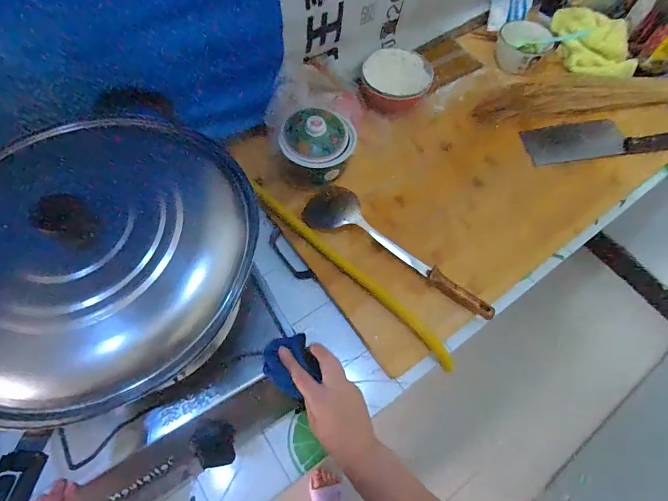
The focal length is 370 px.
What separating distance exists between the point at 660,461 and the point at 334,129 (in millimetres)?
1561

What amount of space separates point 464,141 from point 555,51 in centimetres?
32.1

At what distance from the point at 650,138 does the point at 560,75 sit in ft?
0.724

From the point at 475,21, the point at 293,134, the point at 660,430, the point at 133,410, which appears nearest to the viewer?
the point at 133,410

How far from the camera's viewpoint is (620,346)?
1.522 m

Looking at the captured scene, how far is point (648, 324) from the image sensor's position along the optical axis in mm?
1428

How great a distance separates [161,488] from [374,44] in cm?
82.8

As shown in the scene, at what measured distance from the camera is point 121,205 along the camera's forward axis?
0.495m

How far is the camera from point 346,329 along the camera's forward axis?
591 mm

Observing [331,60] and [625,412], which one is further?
[625,412]

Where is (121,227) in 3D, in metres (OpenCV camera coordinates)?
(-0.283, -0.030, 0.494)

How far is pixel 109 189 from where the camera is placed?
1.588 ft

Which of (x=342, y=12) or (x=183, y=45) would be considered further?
(x=342, y=12)

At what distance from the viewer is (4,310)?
16.16 inches

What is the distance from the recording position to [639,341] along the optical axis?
1.451m

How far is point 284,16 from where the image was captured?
574 mm

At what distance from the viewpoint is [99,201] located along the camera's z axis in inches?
18.64

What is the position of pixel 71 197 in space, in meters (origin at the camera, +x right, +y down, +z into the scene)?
(-0.320, -0.064, 0.451)

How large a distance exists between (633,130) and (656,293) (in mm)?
1006

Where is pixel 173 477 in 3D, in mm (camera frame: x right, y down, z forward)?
(-212, 300, 488)

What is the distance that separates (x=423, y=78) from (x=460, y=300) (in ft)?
1.479

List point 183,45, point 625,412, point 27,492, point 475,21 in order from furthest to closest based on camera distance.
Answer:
point 625,412
point 475,21
point 183,45
point 27,492

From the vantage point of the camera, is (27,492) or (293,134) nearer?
(27,492)
